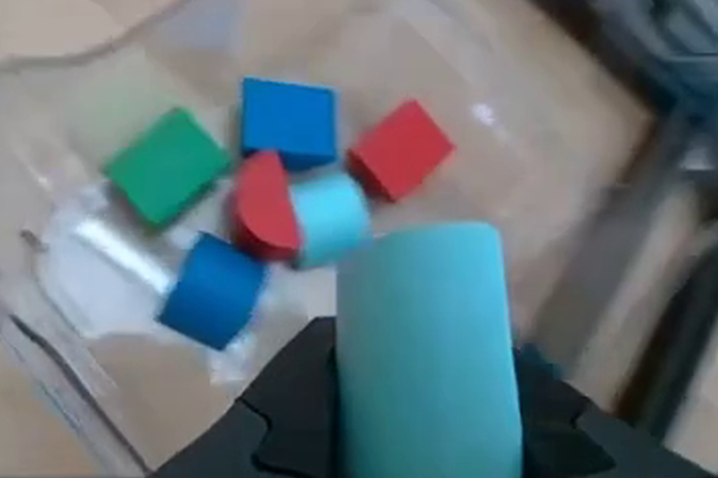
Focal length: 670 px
> Edge to edge, how wide is the red block at (x=402, y=146)?
1.2 inches
> To pick up the blue cube at (x=290, y=125), how wide is it across?
1.5 inches
> How far should the jaws open to grab the green cube at (x=172, y=162)?
1.5 inches
> At what distance from the camera does the green cube at (x=172, y=162) appear?
9.6 inches
> How long is the red block at (x=402, y=146) in reality?
1.7 inches
